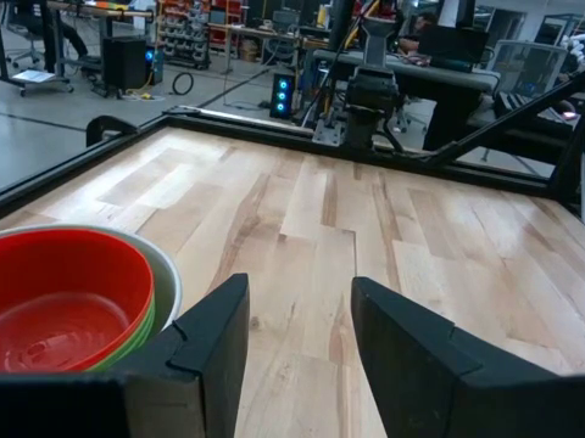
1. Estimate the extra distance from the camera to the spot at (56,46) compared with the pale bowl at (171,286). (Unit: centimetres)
By about 337.6 cm.
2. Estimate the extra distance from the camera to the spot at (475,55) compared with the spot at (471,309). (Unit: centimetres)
By about 78.7 cm.
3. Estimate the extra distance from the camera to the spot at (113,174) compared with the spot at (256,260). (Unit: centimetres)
By about 12.7 cm.
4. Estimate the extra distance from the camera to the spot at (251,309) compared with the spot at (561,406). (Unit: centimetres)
By about 28.7 cm.
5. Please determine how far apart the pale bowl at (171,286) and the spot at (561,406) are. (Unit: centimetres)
I get 21.0 cm.
